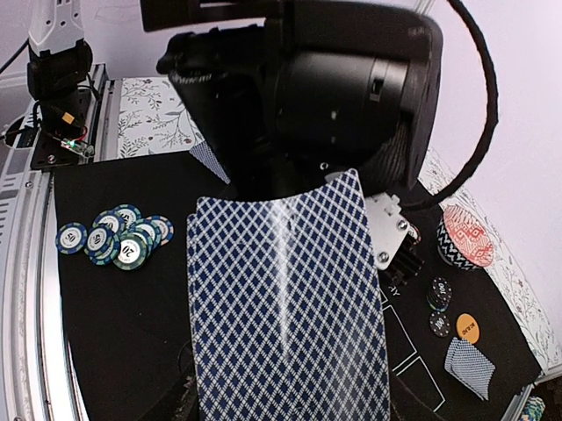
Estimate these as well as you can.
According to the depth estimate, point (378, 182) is 105 mm from the camera.
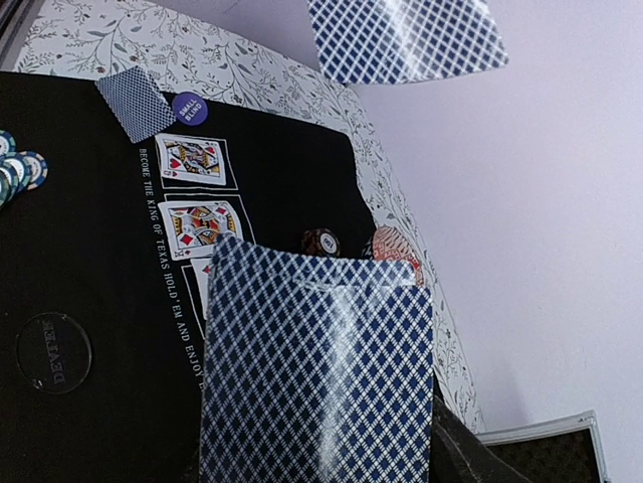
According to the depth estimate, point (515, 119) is 549 mm from the camera.
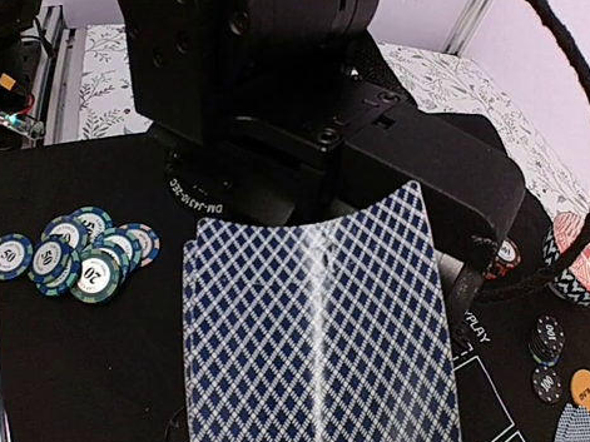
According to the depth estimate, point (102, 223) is 307 mm from the camera.
